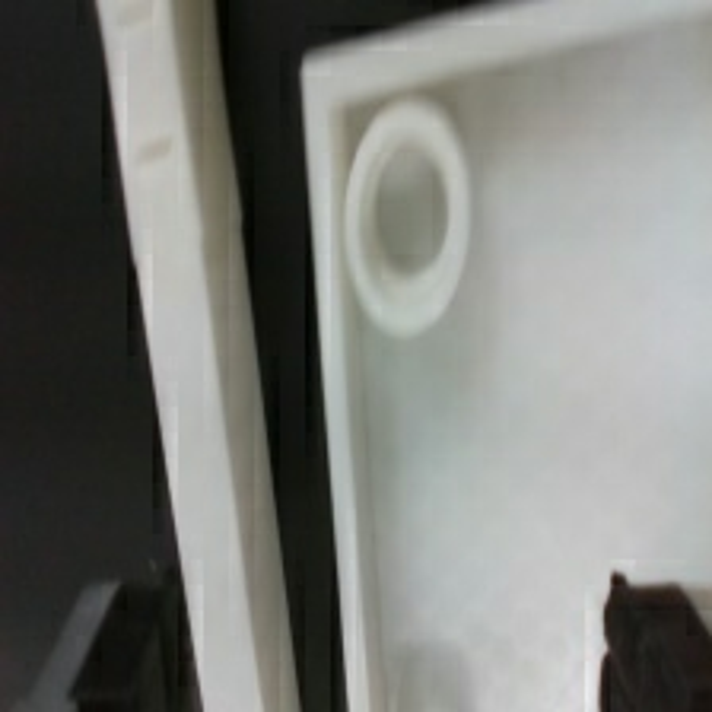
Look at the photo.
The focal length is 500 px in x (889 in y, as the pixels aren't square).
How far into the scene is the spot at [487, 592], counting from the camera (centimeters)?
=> 16.9
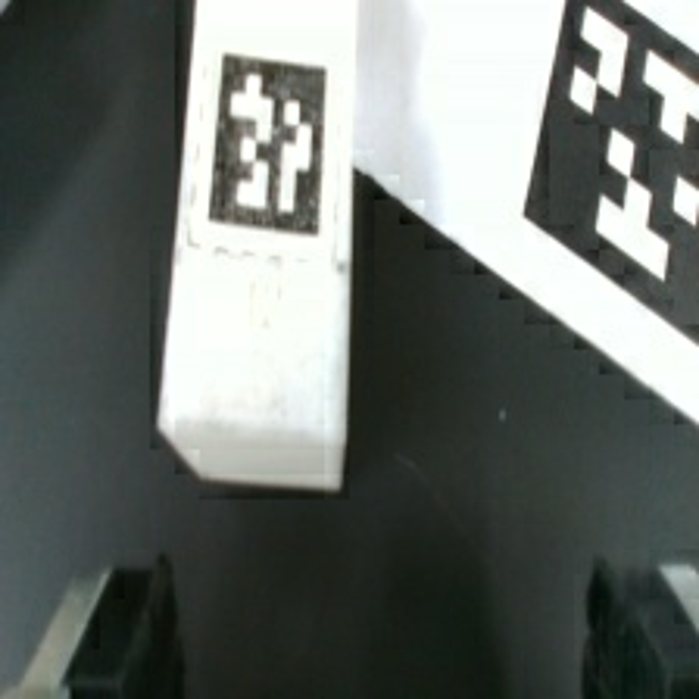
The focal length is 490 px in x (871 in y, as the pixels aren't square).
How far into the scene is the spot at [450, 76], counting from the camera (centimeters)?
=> 13.0
